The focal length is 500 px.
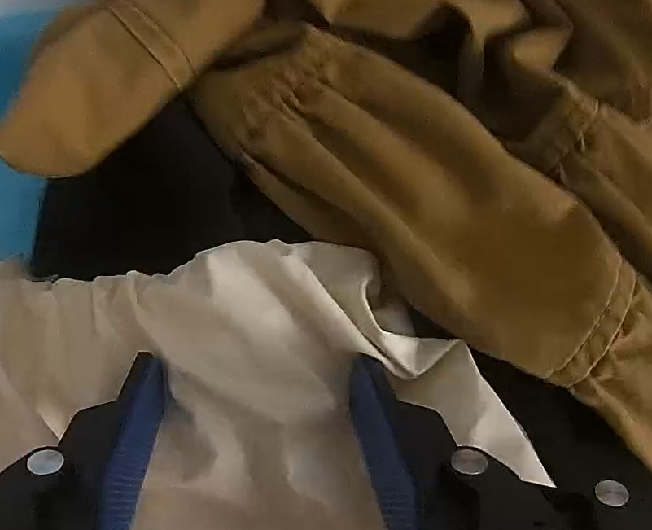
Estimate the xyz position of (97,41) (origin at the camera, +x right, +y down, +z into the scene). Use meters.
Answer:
(-0.059, -0.059, 0.111)

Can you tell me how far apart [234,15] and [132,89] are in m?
0.034

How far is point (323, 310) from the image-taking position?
105mm

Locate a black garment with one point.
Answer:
(132, 208)

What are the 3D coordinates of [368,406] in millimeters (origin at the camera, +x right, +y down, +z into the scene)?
(9, 28, 96)

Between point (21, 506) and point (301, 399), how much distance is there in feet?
0.205

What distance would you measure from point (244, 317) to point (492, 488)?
6.1 centimetres

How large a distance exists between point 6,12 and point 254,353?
0.246 meters

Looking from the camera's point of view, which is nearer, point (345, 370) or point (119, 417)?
point (119, 417)

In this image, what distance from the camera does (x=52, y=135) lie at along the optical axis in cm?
10.9

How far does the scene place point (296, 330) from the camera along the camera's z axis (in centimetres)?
10.6

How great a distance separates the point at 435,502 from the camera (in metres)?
0.070

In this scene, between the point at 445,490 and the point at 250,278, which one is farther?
the point at 250,278

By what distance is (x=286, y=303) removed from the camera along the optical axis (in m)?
0.107

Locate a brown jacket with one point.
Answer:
(457,127)

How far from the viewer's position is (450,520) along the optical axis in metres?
0.067

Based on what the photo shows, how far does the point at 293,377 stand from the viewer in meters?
0.106

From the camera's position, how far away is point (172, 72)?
116 mm

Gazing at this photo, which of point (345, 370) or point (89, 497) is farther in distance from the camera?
point (345, 370)
